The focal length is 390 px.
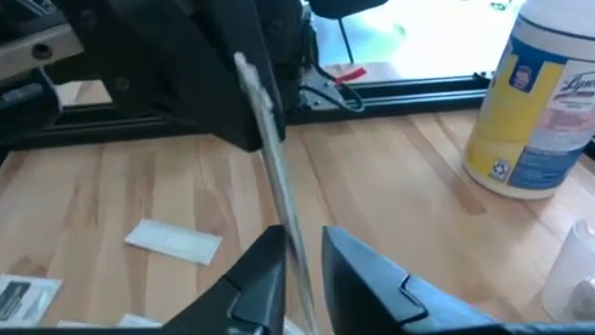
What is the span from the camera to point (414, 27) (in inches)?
128.82

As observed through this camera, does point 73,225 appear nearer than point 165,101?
No

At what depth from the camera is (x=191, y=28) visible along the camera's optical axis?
11.0 centimetres

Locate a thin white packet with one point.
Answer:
(273, 159)

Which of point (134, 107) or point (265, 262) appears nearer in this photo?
point (265, 262)

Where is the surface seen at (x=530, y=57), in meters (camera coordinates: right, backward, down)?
(0.210, -0.371, -0.099)

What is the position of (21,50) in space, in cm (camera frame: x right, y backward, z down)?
(-9.4, -12.9, -4.0)

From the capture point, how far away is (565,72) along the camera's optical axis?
1.169 ft

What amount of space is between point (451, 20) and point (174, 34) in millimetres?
3720

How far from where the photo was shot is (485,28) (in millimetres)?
3276

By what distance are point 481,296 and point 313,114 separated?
0.994ft

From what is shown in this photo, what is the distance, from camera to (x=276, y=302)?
0.073m

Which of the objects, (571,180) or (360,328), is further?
(571,180)

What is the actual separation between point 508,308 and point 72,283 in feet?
1.225

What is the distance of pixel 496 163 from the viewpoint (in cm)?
43.4

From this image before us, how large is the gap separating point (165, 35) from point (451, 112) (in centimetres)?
55.2

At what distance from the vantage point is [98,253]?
0.357m

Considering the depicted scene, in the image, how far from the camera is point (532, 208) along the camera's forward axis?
436mm
